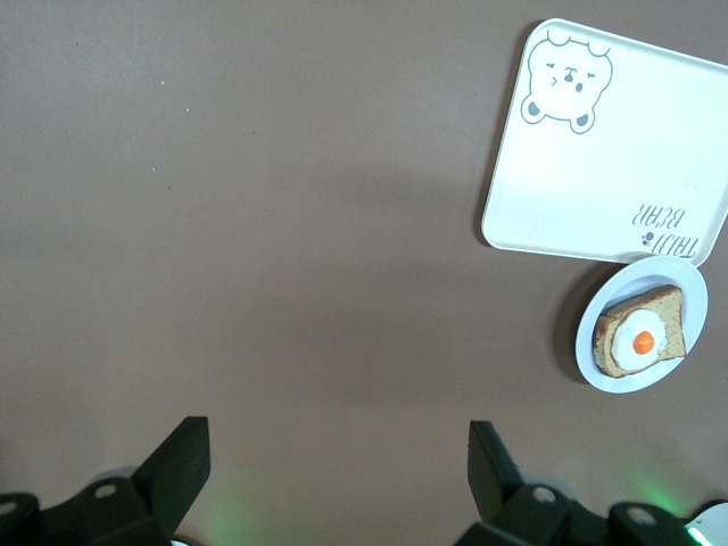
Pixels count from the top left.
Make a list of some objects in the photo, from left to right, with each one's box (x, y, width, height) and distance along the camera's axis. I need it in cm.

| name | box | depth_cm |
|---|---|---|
| white rectangular tray | [482, 19, 246, 246] | 56.4 |
| white plate | [576, 256, 132, 138] | 61.1 |
| bread slice | [594, 286, 93, 92] | 62.4 |
| fried egg | [612, 309, 56, 63] | 62.2 |

